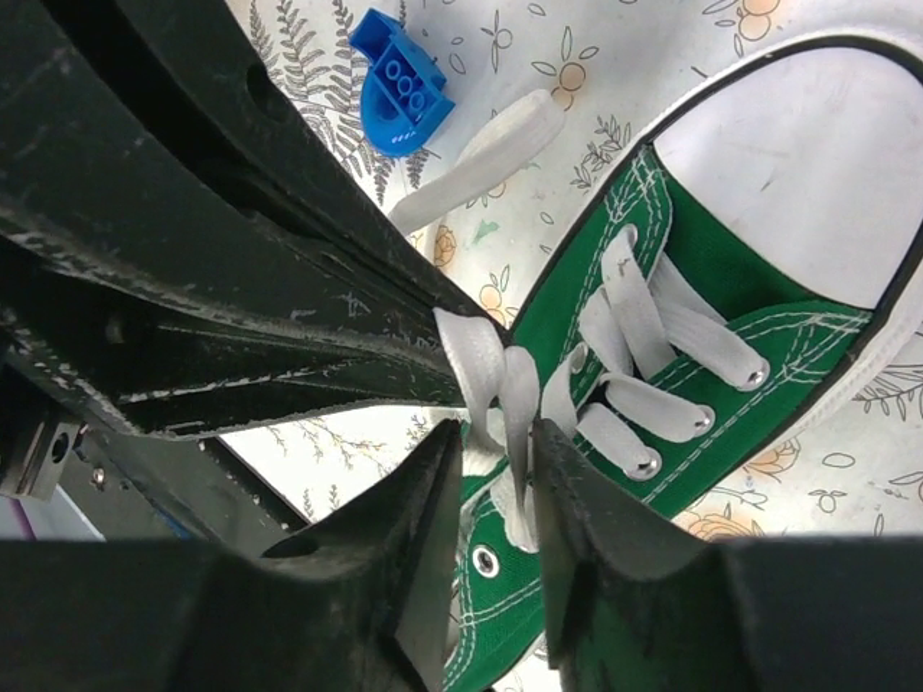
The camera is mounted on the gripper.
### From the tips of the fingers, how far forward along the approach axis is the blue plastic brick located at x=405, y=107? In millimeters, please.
The blue plastic brick located at x=405, y=107 lies ahead of the gripper tips, along the gripper axis, by 132 millimeters.

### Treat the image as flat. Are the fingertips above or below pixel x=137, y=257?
In the image, the fingertips are below pixel x=137, y=257.

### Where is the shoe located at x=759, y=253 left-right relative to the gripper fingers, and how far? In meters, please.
The TCP must translate sideways to align with the shoe located at x=759, y=253, by 0.063 meters right.

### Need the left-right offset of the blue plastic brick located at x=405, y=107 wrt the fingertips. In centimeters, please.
The left/right gap between the gripper fingers and the blue plastic brick located at x=405, y=107 measures 3.3 centimeters left.

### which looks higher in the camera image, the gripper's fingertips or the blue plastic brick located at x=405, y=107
The blue plastic brick located at x=405, y=107 is higher in the camera image.

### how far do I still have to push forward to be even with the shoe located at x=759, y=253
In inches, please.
Along the gripper's pointing direction, the shoe located at x=759, y=253 lies ahead of the fingertips by 1.2 inches.

